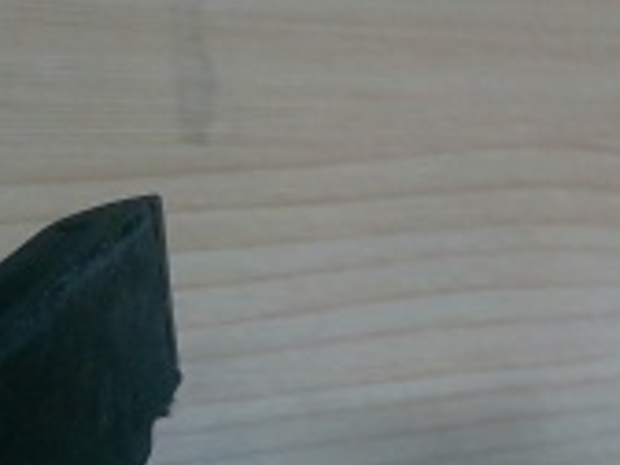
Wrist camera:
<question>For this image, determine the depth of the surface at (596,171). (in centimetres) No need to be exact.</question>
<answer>approximately 19 cm</answer>
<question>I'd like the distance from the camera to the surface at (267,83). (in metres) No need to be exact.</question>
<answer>approximately 0.20 m</answer>
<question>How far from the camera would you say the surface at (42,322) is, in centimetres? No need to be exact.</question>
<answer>approximately 7 cm</answer>
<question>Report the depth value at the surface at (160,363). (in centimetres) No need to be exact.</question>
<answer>approximately 9 cm</answer>
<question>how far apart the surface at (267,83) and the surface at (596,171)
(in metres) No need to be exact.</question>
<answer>approximately 0.08 m</answer>
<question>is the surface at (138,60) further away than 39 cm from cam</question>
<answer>no</answer>
